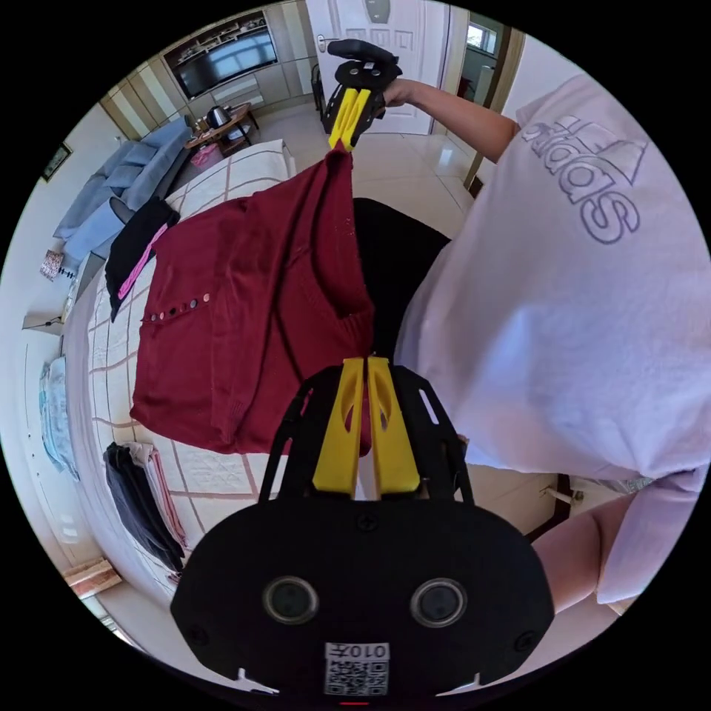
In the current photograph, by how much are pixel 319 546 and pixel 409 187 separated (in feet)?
4.89

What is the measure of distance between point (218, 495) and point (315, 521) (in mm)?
439

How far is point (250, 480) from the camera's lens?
31.4cm

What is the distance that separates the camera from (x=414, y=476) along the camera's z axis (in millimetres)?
63

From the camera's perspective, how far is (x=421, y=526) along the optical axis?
4.4cm

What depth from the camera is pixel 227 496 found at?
30.8cm

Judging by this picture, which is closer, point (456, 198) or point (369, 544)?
point (369, 544)

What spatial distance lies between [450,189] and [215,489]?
1763 mm

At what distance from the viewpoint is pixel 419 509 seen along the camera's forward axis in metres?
0.05

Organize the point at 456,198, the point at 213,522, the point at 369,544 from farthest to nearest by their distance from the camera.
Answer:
the point at 456,198, the point at 213,522, the point at 369,544

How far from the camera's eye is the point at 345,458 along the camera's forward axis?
7.0cm

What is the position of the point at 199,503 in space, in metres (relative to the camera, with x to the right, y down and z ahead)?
(-0.349, 0.310, 0.308)

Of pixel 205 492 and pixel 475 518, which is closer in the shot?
pixel 475 518

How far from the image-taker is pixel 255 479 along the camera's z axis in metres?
0.31

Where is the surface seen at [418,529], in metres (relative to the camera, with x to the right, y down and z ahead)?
(0.016, 0.045, 0.043)

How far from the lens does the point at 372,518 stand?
4.8cm

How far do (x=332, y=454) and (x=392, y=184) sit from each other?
57.96 inches

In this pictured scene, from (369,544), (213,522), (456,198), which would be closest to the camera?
(369,544)

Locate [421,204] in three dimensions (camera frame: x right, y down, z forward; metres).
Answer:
(0.363, -0.914, 0.956)

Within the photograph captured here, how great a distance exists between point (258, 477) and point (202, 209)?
2.312 feet

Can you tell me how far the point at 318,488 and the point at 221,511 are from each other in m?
0.45

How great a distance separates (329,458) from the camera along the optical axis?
70 millimetres
